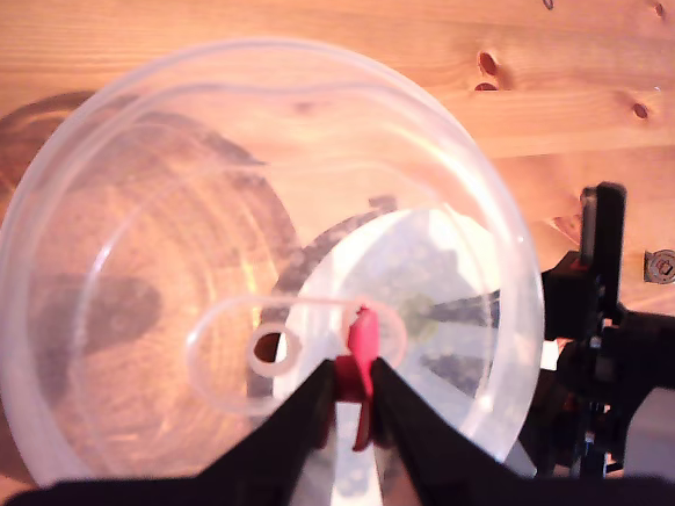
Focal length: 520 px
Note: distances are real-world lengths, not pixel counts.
(1) how far away is the point at (524, 488) from the point at (224, 15)
Round it.
Solution: 11 inches
(2) Of the point at (524, 488) and the point at (551, 230), which lies nearer to the camera?
Solution: the point at (524, 488)
(3) Can you tell me which is farther away, the point at (50, 2) or the point at (224, 15)?
Solution: the point at (224, 15)
